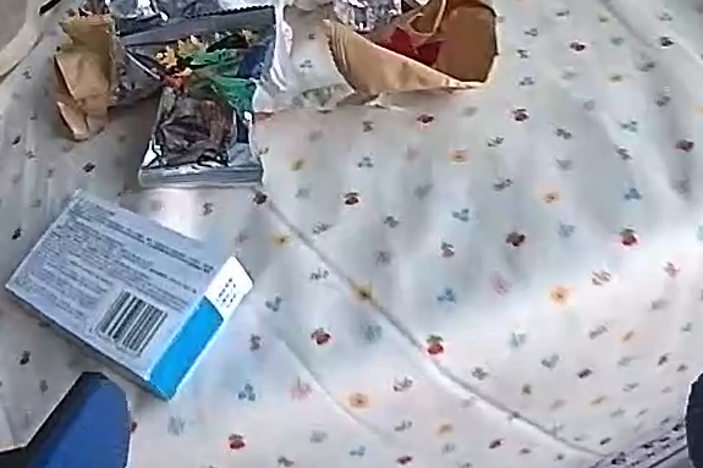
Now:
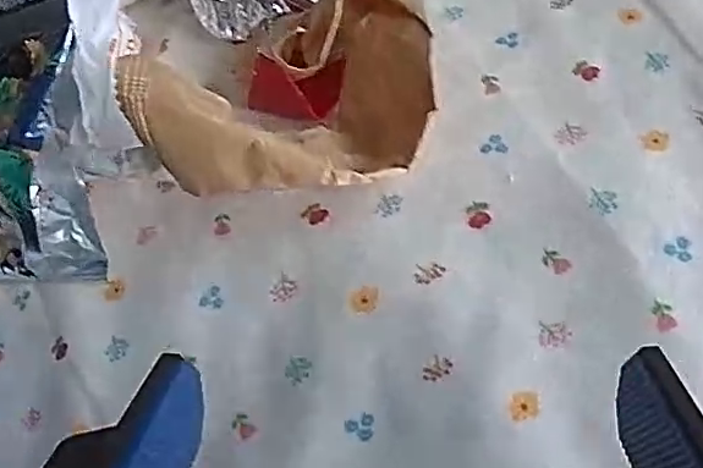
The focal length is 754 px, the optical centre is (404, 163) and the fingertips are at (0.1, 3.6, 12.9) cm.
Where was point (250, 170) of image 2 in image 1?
[401, 78]
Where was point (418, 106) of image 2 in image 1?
[489, 54]
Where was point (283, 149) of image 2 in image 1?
[421, 68]
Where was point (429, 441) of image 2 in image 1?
[501, 216]
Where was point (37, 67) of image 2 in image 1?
[252, 43]
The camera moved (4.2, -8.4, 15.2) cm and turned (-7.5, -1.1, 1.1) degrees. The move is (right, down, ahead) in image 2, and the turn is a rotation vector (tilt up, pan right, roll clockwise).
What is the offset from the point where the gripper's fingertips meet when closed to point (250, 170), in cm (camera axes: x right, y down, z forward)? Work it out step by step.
Match in image 1: (401, 78)
Lens distortion: small
With the camera's turn undone = (401, 78) rotated by (7.5, 1.1, -1.1) degrees = (413, -24)
Shift in y = -24 - 170 = -194 px
Pixels from centre = -24 - 163 = -187 px
Depth = (focal length * move down - pixels from centre * move ahead) / shift = (754 * (-8.4) - (-187) * 15.2) / (-194) = (-6333.6 - (-2842.4)) / (-194) = -3491.2 / (-194) = 18.0 cm
Right of the camera = (x - centre x) * depth / focal length = (250 - 404) * 18.0 / 754 = -3.7 cm
Down from the camera = (y - centre y) * depth / focal length = (170 - 163) * 18.0 / 754 = 0.2 cm
Offset = (right, down, depth) - fingertips = (-3.7, 0.2, 18.0) - (0.1, 3.6, 12.9) = (-3.8, -3.4, 5.1) cm
Between the fingers? no
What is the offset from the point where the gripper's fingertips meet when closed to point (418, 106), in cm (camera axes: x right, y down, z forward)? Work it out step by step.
Match in image 1: (489, 54)
Lens distortion: small
With the camera's turn undone = (489, 54) rotated by (7.5, 1.1, -1.1) degrees = (503, -52)
Shift in y = -52 - 106 = -158 px
Pixels from centre = -52 - 163 = -215 px
Depth = (focal length * move down - pixels from centre * move ahead) / shift = (754 * (-8.4) - (-215) * 15.2) / (-158) = (-6333.6 - (-3268)) / (-158) = -3065.6 / (-158) = 19.4 cm
Right of the camera = (x - centre x) * depth / focal length = (418 - 404) * 19.4 / 754 = 0.4 cm
Down from the camera = (y - centre y) * depth / focal length = (106 - 163) * 19.4 / 754 = -1.5 cm
Offset = (right, down, depth) - fingertips = (0.4, -1.5, 19.4) - (0.1, 3.6, 12.9) = (0.3, -5.1, 6.5) cm
Between the fingers? no
